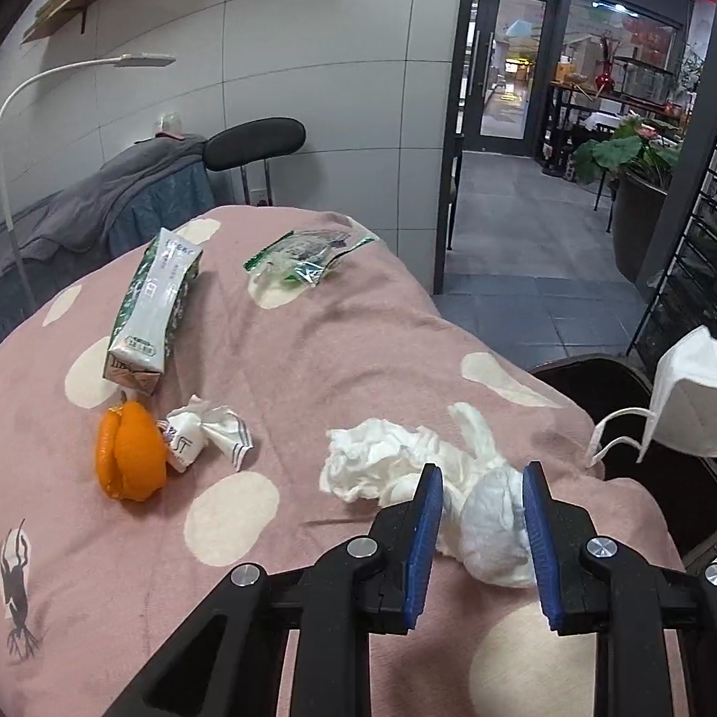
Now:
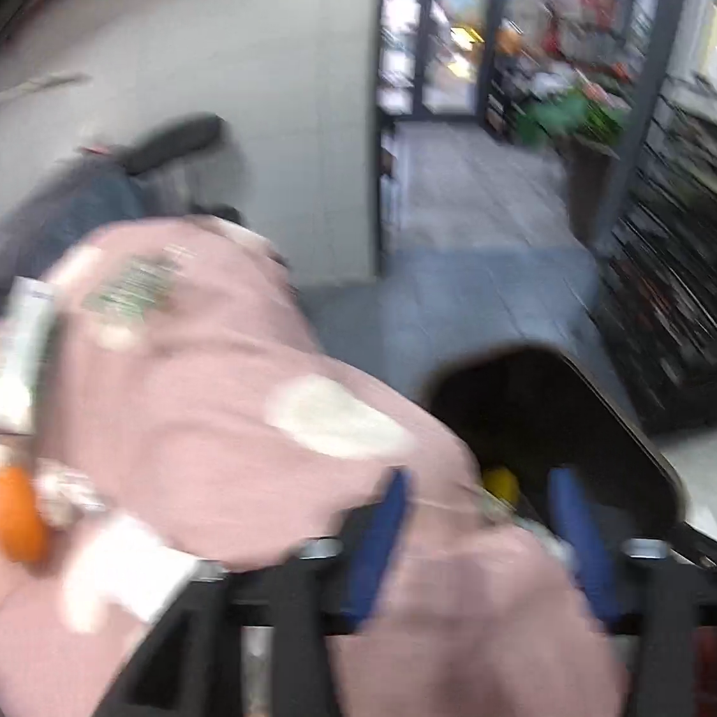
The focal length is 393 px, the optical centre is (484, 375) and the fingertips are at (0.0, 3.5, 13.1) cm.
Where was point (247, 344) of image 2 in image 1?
[430, 319]
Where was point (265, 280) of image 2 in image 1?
[407, 272]
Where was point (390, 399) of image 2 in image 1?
[531, 382]
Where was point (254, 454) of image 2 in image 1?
[463, 402]
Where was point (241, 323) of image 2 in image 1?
[413, 302]
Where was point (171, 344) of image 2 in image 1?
[347, 310]
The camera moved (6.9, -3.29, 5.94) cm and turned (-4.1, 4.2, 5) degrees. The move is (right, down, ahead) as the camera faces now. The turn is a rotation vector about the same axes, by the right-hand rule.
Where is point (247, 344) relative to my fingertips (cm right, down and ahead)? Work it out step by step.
Same point in image 1: (430, 319)
Lens distortion: too large to triangulate
Depth by eye ≈ 18.5 cm
Right of the camera ≈ -12.9 cm
Down from the camera ≈ -1.7 cm
Offset = (right, down, depth) − fingertips = (-12.9, -1.7, 18.5) − (0.0, 3.5, 13.1) = (-12.9, -5.2, 5.4) cm
Between the fingers? no
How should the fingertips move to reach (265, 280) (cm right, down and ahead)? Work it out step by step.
Same point in image 1: (407, 272)
Lens distortion: too large to triangulate
Depth by eye ≈ 25.8 cm
Right of the camera ≈ -16.7 cm
Down from the camera ≈ -7.2 cm
Offset = (right, down, depth) − fingertips = (-16.7, -7.2, 25.8) − (0.0, 3.5, 13.1) = (-16.7, -10.7, 12.7) cm
Between the fingers? no
